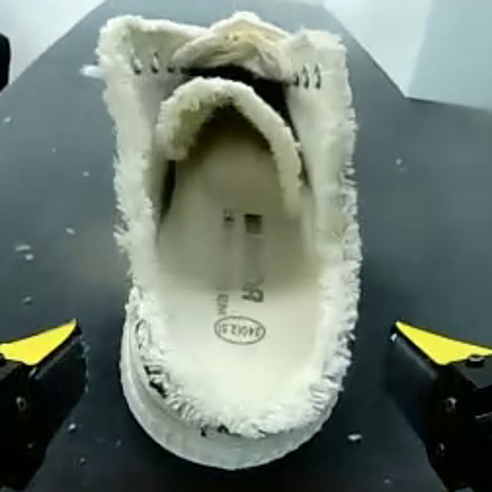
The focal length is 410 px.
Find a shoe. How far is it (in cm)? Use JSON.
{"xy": [196, 373], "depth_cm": 10.4}
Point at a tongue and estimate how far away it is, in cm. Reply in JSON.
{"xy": [202, 96], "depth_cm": 14.4}
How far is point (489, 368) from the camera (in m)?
0.068
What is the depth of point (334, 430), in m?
0.127
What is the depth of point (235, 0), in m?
0.628
